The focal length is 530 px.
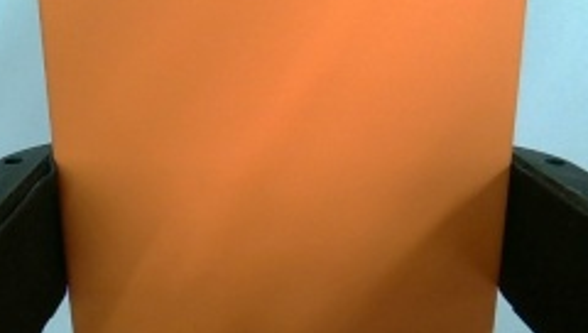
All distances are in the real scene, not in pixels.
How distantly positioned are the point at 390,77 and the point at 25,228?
0.192 ft

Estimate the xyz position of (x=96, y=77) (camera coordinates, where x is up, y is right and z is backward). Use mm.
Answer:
(13, -29, -77)

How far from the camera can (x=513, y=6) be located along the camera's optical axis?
0.083 m

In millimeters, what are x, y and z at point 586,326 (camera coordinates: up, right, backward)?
(-22, 40, -76)

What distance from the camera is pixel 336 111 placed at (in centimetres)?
8.3

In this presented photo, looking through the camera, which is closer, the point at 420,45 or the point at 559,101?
the point at 420,45

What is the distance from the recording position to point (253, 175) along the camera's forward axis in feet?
0.273

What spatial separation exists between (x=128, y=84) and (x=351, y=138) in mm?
35

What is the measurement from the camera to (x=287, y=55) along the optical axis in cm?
7.9

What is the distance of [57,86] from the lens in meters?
0.077

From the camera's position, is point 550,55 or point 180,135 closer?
point 180,135

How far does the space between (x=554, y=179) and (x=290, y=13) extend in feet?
0.155

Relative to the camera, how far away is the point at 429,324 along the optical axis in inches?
3.68

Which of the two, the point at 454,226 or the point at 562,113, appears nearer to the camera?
the point at 454,226

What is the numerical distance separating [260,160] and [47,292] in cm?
3.9

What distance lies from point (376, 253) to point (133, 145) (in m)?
0.043

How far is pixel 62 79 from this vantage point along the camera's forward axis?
7.7 cm

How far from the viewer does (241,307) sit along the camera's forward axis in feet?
0.287

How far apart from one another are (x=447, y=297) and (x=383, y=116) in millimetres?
34

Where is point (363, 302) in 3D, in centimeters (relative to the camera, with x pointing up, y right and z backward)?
(-2.3, 1.2, -9.1)

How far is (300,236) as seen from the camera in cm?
8.6
